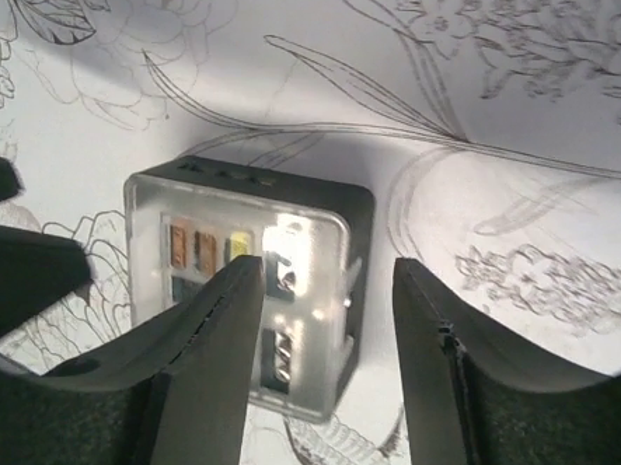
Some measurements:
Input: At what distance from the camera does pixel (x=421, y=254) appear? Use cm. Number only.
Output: 20.8
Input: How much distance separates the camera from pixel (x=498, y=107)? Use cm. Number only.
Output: 17.9
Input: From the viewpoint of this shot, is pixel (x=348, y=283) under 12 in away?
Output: yes
